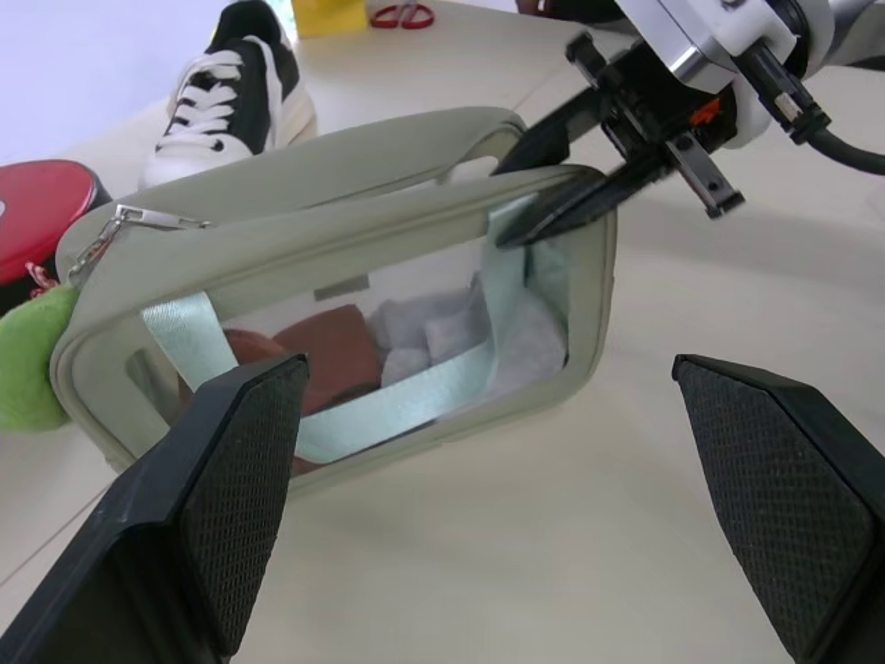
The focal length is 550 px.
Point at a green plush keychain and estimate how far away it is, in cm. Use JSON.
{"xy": [31, 363], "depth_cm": 21.3}
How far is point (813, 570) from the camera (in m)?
0.07
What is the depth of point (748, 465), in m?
0.08
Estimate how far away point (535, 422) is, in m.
0.31
